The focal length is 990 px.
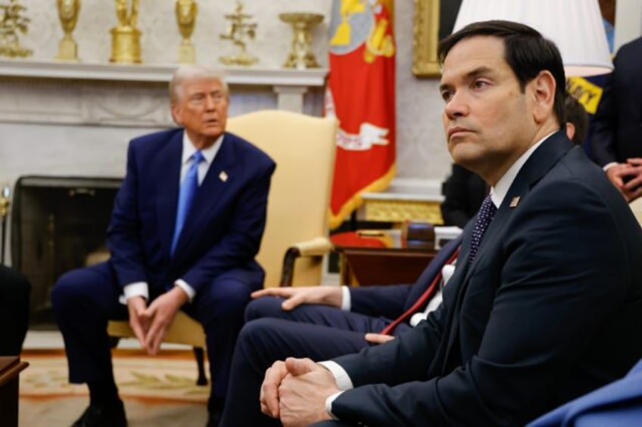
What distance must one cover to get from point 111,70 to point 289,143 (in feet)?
6.39

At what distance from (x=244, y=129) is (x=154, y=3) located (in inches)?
81.6

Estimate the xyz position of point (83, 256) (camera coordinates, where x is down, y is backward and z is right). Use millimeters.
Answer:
(255, -5844, -1400)

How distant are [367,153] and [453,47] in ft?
12.7

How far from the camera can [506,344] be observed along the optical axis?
1480mm

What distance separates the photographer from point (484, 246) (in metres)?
1.65

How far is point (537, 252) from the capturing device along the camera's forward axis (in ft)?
4.86

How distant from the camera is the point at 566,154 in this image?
1.67 m

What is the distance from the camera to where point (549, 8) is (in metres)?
2.80

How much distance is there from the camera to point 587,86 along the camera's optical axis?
4.02 metres

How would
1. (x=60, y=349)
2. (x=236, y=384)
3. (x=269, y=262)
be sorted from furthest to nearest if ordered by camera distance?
(x=60, y=349) > (x=269, y=262) > (x=236, y=384)

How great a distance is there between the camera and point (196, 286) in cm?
343

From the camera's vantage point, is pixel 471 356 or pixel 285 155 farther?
pixel 285 155

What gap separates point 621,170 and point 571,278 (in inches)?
65.6

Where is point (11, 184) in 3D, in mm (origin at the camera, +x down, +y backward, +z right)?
(-172, -5758, -1798)

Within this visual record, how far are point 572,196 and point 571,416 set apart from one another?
2.05 ft

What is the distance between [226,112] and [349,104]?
2.01 meters

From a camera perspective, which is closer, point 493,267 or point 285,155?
point 493,267

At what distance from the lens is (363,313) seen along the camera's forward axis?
9.62 feet

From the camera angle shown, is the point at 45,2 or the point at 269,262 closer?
the point at 269,262

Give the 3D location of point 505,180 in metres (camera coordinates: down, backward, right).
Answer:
(-0.06, -1.74, 0.32)

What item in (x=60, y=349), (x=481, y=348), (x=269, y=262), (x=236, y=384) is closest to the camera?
(x=481, y=348)

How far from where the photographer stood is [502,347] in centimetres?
149
